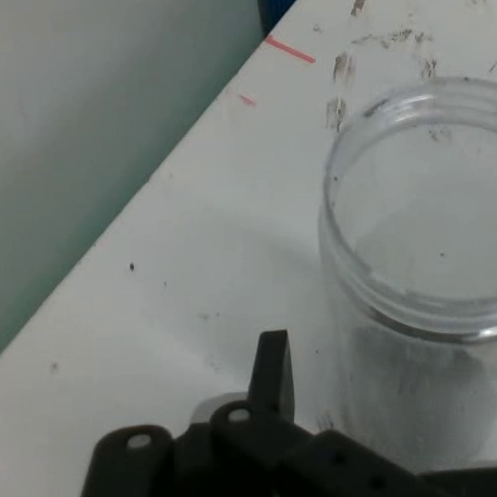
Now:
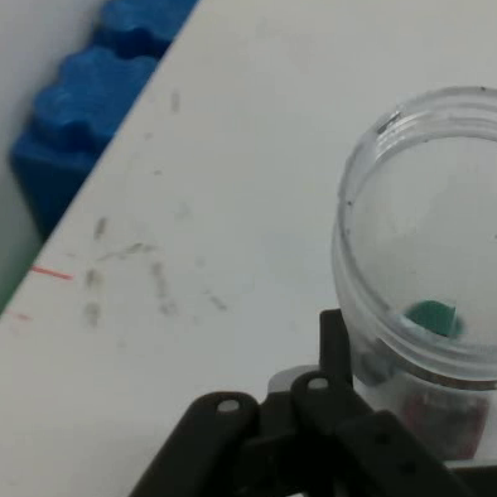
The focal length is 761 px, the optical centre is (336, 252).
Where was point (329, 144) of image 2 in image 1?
out of view
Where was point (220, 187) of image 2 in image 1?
out of view
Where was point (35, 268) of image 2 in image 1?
[270, 40]
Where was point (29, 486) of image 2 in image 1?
[225, 321]
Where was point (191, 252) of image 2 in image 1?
[479, 53]
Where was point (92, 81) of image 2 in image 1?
out of view
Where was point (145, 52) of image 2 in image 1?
out of view
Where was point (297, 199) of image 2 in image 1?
out of view
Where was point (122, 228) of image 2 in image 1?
[390, 7]
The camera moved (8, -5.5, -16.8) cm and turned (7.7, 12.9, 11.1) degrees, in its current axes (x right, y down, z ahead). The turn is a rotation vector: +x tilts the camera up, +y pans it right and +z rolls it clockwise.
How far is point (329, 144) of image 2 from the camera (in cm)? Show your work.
Same point in image 1: out of view, so can't triangulate
Estimated depth ~ 68.1 cm
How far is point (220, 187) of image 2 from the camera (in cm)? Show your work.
Same point in image 1: out of view, so can't triangulate
Estimated depth ~ 64.5 cm
